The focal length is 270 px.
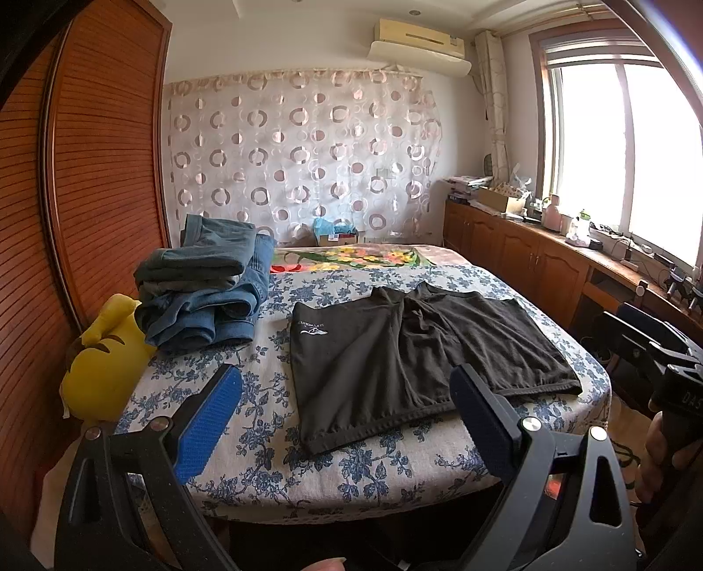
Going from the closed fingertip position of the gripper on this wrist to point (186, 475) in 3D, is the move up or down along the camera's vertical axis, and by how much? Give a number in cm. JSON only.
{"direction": "down", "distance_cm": 1.9}

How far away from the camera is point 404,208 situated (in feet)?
7.004

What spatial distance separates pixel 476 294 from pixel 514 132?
2.031 meters

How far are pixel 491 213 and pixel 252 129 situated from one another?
1.848 metres

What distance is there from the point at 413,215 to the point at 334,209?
661mm

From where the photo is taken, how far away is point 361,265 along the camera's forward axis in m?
1.301

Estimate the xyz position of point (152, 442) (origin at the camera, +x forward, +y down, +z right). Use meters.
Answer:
(0.055, 0.042, -0.055)

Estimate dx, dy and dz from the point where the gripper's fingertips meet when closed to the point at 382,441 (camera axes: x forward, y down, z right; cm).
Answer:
(9.8, 10.1, 3.5)

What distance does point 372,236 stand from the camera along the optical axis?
2.207 meters

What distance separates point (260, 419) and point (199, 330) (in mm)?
138

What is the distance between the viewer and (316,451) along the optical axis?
204mm

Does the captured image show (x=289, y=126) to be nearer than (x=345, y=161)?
Yes

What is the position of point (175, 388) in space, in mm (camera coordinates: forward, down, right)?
(267, 110, -203)

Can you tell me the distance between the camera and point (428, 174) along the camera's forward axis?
203.6 cm

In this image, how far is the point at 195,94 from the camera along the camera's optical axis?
4.721 feet

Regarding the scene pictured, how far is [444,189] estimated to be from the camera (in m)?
2.116

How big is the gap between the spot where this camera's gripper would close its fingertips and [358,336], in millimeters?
244

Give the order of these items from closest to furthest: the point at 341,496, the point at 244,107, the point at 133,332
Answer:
1. the point at 341,496
2. the point at 133,332
3. the point at 244,107

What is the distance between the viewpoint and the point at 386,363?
0.304 m

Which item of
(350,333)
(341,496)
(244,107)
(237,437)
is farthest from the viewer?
(244,107)

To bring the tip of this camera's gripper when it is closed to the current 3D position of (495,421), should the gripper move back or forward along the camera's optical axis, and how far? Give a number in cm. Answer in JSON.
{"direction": "back", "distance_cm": 6.1}

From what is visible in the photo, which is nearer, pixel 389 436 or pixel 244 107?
pixel 389 436

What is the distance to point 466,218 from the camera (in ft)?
6.351

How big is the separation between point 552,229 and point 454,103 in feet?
4.454

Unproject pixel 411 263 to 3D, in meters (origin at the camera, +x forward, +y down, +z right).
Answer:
(1.366, -0.170, 0.344)

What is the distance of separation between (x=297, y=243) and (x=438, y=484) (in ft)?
6.912
